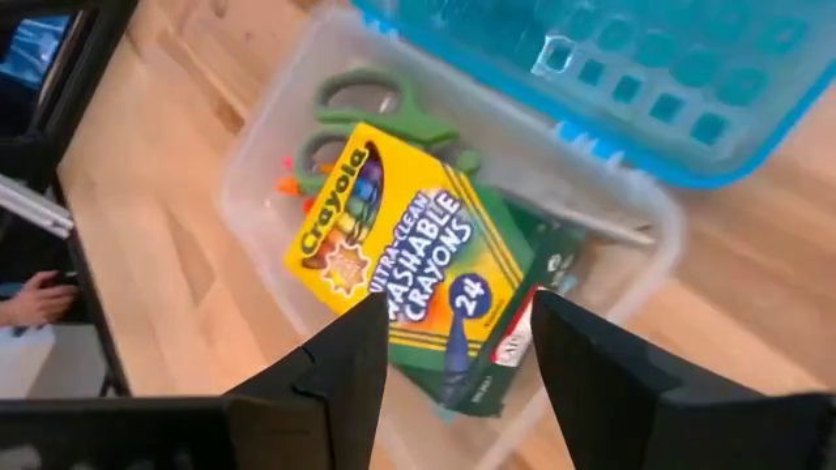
(1) camera-relative depth of the green-handled scissors @ <359, 105> versus the yellow crayon pack @ <406, 266>: closer or farther?
Solution: farther
(2) Gripper needs clearance from the yellow crayon pack @ <406, 266>. Right or left?
Solution: right
(3) The green-handled scissors @ <359, 105> moves left: farther from gripper?
Solution: yes
(4) Looking at the picture, is the green-handled scissors @ <359, 105> down or up from the yellow crayon pack @ <406, 266>? Just say which.
Solution: up
